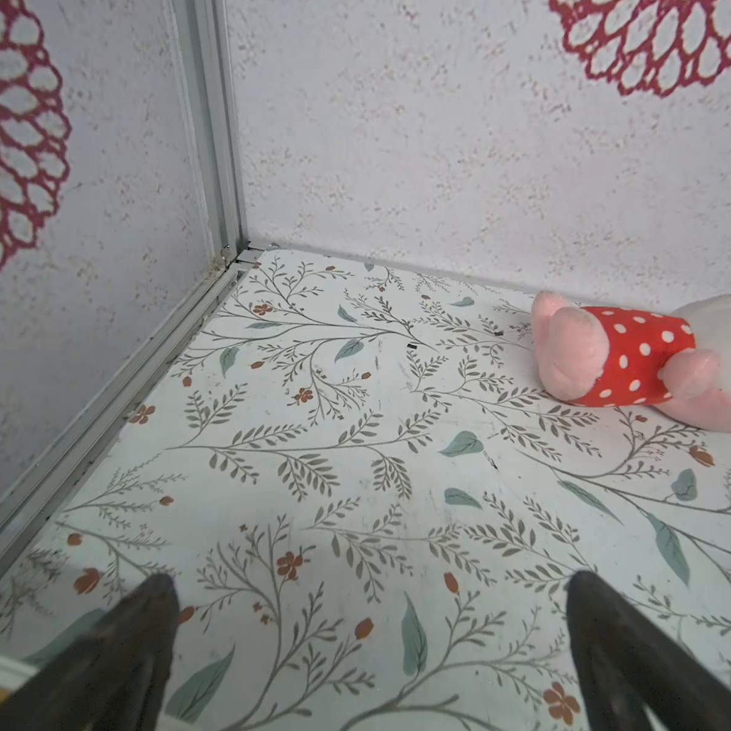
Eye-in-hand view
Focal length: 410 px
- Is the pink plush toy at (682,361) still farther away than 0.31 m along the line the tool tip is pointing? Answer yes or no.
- No.
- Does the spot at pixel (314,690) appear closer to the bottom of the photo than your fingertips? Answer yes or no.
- Yes.
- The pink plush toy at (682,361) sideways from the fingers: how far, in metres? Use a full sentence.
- To line the gripper up with the pink plush toy at (682,361), it needs to move 0.190 m to the right.
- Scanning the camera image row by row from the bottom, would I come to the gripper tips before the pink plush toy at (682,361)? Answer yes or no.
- Yes.
